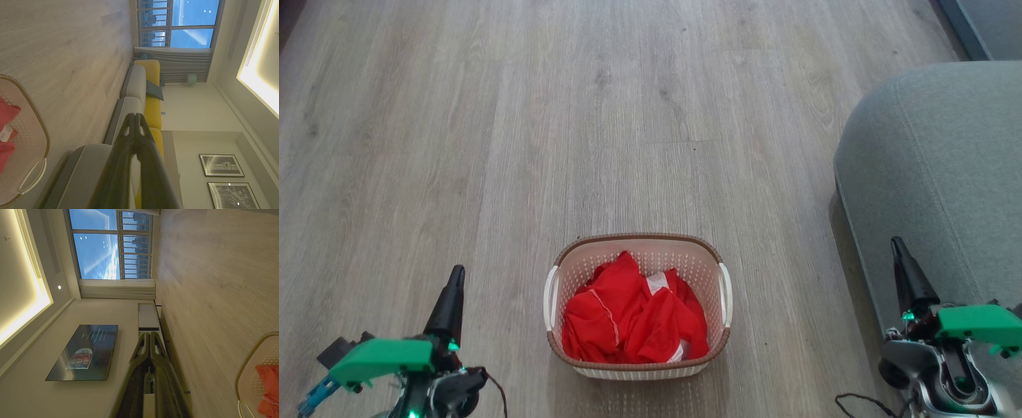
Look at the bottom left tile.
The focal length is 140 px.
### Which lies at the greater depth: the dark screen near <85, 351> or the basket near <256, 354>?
the dark screen

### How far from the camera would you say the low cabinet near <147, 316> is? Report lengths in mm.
2503 millimeters

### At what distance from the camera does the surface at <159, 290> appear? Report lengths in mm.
3354 millimeters

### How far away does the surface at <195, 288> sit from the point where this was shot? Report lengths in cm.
126.3 centimeters

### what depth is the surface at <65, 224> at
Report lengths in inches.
133.4 inches

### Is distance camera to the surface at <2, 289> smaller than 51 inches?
no

